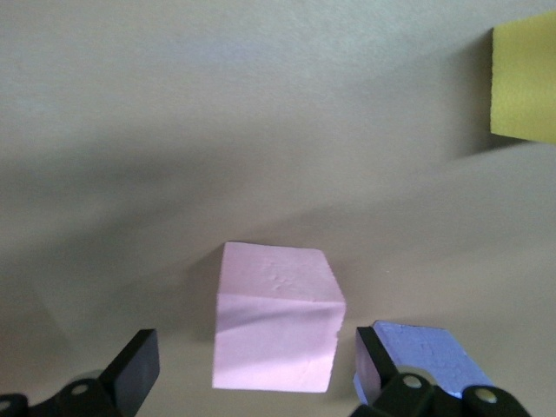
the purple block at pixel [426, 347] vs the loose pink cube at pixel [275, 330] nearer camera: loose pink cube
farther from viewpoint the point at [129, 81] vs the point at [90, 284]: point at [90, 284]
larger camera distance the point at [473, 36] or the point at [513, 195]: point at [513, 195]
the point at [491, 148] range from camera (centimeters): 20.4
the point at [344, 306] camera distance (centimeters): 16.6
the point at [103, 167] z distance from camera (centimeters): 19.1
